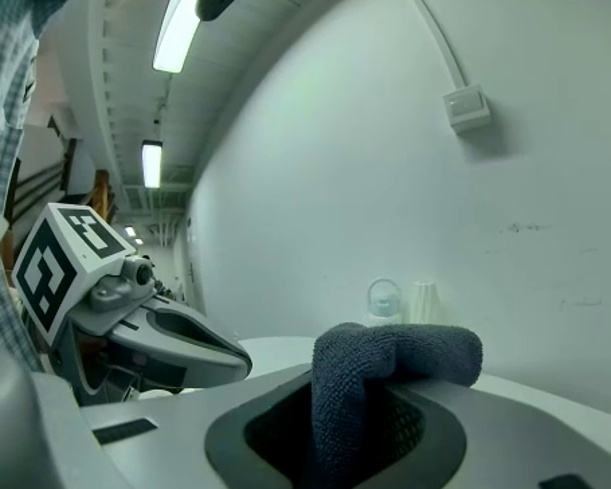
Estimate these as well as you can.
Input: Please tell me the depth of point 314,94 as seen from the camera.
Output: approx. 74.2 cm
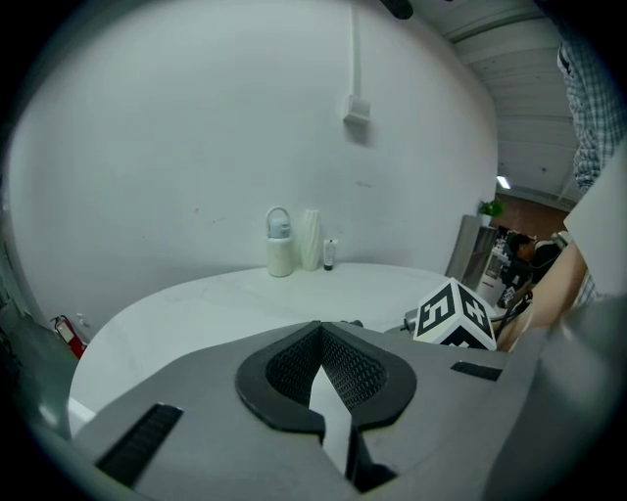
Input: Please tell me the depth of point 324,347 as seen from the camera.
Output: approx. 9.2 cm
